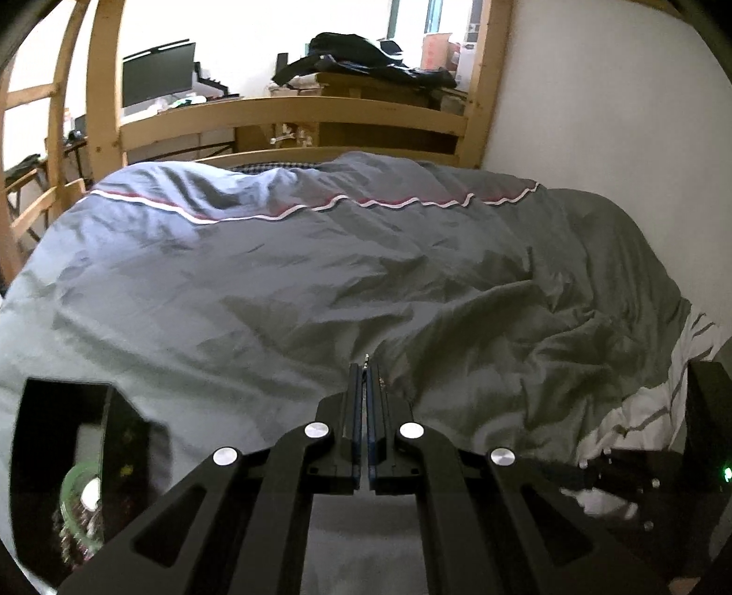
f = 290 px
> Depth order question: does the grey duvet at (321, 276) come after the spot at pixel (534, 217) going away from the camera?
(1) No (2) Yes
(1)
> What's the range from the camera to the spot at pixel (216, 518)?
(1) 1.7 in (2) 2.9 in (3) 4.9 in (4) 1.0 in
(1)
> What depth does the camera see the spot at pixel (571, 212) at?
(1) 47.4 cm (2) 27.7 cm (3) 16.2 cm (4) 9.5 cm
(1)
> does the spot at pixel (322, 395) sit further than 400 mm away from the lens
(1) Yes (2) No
(2)
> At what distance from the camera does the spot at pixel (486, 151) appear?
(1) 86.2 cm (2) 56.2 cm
(1)
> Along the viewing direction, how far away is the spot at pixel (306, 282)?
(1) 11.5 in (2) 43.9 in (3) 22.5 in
(1)
